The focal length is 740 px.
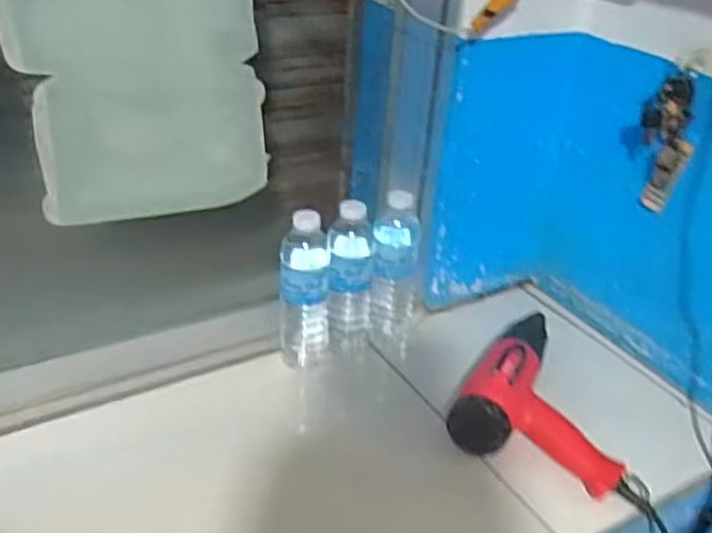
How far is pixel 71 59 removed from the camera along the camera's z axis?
2.255 ft

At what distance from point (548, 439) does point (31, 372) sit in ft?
1.879

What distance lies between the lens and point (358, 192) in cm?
117.2

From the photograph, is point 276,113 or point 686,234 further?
point 276,113

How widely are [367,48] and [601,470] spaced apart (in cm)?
66.1

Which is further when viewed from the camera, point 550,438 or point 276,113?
point 276,113

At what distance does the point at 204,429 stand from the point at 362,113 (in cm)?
52.8

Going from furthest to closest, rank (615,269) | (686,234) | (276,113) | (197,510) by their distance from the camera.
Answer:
(276,113) > (615,269) > (686,234) > (197,510)

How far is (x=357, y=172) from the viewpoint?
3.821 ft

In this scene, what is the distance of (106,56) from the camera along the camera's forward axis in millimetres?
699

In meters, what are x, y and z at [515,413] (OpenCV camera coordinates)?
(0.178, 0.164, 0.812)

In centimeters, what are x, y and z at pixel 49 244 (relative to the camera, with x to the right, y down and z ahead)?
(-33.1, -2.4, 81.7)

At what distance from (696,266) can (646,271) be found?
8.2 centimetres

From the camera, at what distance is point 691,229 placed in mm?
880

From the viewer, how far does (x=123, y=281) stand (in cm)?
87.3

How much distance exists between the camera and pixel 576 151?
1023mm

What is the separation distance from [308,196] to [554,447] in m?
0.590

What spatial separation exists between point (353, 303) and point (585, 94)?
419mm

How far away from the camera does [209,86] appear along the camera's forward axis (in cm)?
76.3

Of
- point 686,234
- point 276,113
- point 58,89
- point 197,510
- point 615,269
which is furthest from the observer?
point 276,113

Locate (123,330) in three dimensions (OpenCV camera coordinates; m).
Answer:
(-0.272, 0.076, 0.881)

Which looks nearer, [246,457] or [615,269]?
[246,457]

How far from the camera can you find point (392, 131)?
91.2cm
